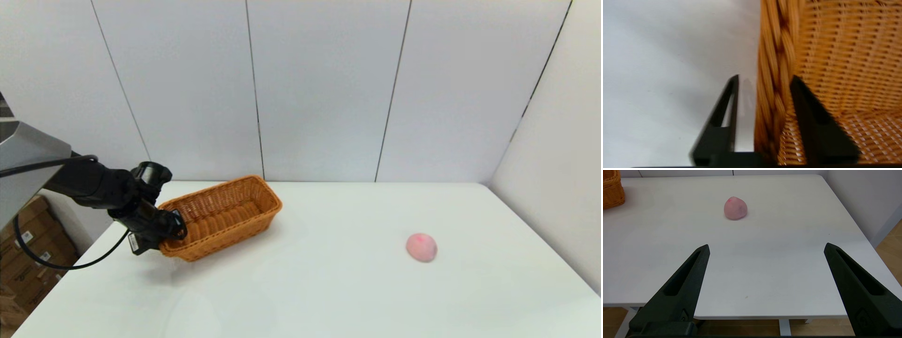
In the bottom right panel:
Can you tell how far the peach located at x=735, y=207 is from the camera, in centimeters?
40.3
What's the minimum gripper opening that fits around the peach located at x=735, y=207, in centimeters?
6.5
